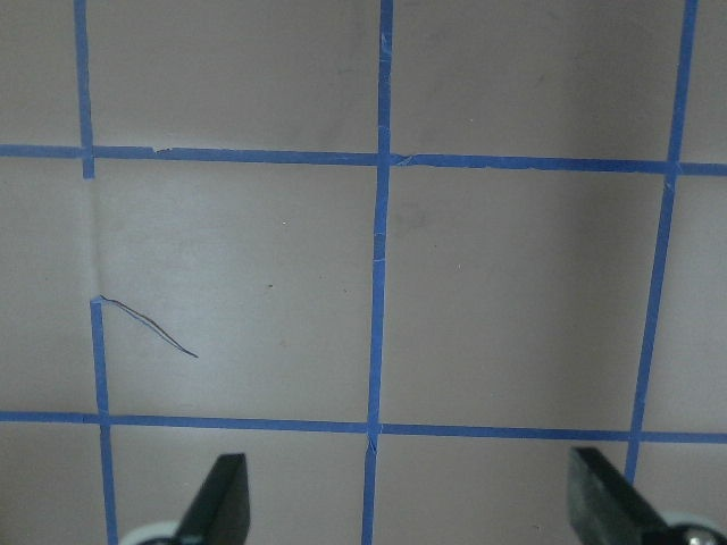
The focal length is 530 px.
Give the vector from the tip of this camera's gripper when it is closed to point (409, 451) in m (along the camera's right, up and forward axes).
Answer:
(0.025, -0.108, 0.322)

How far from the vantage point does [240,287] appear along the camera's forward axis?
455mm

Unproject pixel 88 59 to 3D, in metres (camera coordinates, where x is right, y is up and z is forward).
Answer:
(-0.227, 0.169, 0.421)

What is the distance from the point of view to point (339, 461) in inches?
19.08

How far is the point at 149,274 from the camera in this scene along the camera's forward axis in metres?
0.453

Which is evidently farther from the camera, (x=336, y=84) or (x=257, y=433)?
(x=257, y=433)

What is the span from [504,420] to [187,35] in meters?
0.424

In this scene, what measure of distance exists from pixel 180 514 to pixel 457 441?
0.271m

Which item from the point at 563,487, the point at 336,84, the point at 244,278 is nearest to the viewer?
the point at 336,84

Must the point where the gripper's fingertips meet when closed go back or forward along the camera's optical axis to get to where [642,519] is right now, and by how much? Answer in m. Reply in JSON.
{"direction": "back", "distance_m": 0.050}

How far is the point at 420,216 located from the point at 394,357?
127mm

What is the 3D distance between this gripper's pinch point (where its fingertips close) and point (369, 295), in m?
0.298

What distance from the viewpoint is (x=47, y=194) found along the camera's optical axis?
0.441 m

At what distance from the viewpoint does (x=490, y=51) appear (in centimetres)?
41.7

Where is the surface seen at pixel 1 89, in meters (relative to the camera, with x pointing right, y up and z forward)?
(-0.301, 0.147, 0.426)

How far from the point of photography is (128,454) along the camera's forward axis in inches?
19.09

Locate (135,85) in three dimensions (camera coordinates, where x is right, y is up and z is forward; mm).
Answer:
(-190, 149, 424)

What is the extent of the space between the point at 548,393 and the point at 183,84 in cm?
40.8

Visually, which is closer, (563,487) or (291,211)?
(291,211)

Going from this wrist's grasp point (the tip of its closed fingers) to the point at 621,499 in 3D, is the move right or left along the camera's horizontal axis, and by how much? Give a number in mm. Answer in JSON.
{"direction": "right", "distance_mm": 45}

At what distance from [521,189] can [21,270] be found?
1.427ft

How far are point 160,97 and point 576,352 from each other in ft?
1.356

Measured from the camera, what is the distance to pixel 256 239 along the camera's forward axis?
17.60 inches

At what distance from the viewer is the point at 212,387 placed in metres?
0.472

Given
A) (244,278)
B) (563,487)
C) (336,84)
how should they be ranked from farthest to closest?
1. (563,487)
2. (244,278)
3. (336,84)

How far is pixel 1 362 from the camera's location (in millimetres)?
470
